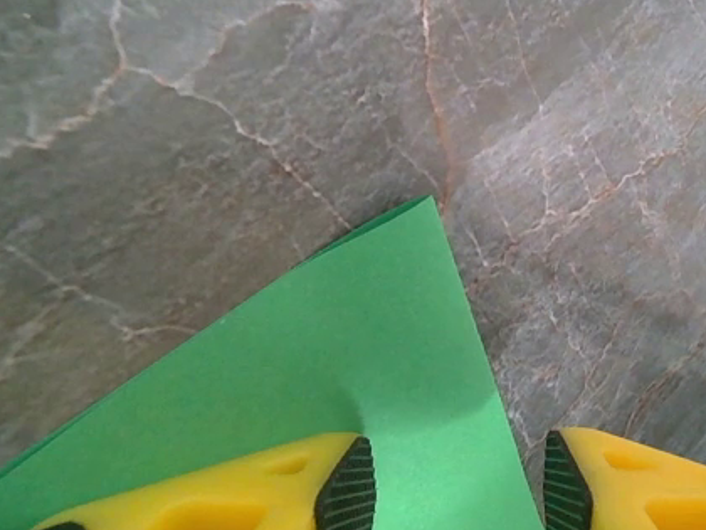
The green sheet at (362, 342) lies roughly 22 millimetres from the fingertips.
